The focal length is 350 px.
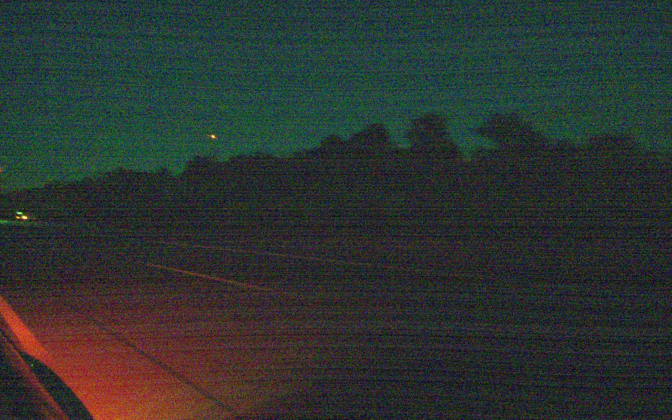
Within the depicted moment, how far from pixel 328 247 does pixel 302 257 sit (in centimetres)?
107

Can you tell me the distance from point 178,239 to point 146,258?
7488mm

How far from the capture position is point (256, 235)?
14960 mm

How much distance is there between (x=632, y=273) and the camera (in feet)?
22.4

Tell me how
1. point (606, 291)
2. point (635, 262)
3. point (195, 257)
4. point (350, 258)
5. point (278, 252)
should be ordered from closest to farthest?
point (606, 291)
point (635, 262)
point (350, 258)
point (195, 257)
point (278, 252)

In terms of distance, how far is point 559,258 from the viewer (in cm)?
767

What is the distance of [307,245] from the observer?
12.9 metres

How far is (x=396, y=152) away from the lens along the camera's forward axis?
71.4 m

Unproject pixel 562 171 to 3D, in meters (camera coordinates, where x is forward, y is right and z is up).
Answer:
(64.37, 42.74, 6.67)

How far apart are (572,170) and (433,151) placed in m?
25.9

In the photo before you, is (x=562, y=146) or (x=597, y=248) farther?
(x=562, y=146)

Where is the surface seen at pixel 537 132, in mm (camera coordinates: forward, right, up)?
(65955, 39116, 13996)

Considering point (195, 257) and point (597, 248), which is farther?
point (195, 257)

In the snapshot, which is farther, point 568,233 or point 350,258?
point 350,258

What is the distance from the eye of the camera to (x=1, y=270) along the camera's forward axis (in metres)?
9.68

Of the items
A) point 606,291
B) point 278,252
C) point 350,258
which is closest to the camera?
point 606,291

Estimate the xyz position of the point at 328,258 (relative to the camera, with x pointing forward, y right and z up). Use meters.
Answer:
(11.12, -0.07, -1.54)

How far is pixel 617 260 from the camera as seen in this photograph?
23.1 ft

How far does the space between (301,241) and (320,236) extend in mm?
979

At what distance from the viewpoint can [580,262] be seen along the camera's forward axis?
7.39 metres

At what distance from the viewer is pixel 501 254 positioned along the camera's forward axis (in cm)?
844

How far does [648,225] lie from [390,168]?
68.1 meters

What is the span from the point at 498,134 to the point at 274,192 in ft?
153
